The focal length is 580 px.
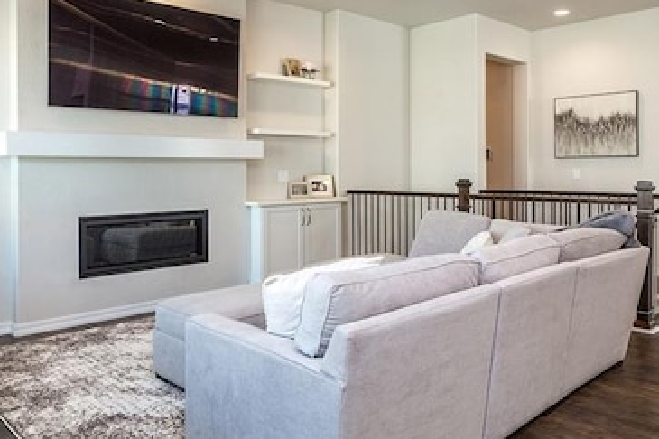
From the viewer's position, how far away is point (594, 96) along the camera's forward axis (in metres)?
6.76

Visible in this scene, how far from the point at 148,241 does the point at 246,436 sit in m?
3.38

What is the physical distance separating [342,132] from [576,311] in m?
4.07

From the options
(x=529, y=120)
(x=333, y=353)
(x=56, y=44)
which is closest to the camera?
(x=333, y=353)

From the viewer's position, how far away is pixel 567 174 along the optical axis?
7.13 m

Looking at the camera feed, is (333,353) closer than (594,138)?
Yes

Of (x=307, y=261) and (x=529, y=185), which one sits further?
(x=529, y=185)

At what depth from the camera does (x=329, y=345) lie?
6.18 feet

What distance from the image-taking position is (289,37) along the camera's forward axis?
6391 millimetres

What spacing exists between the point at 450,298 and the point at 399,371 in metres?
0.38

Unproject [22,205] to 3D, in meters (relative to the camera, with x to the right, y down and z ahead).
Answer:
(-2.30, -0.13, 4.53)

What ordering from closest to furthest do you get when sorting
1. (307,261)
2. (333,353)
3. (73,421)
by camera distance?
1. (333,353)
2. (73,421)
3. (307,261)

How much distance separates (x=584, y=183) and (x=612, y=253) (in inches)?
159

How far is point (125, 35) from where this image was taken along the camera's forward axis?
16.1 feet

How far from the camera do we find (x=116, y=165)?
4.98 metres

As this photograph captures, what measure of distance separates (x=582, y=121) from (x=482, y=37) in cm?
164

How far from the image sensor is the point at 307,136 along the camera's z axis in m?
6.51

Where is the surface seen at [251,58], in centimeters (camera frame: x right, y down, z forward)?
(-82, -173, 612)

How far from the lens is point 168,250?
5.39 m

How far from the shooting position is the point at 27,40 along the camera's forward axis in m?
4.46

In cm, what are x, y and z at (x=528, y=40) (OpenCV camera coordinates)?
(261, -235, 727)

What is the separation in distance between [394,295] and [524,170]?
587 cm

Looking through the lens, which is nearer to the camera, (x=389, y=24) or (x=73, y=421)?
(x=73, y=421)
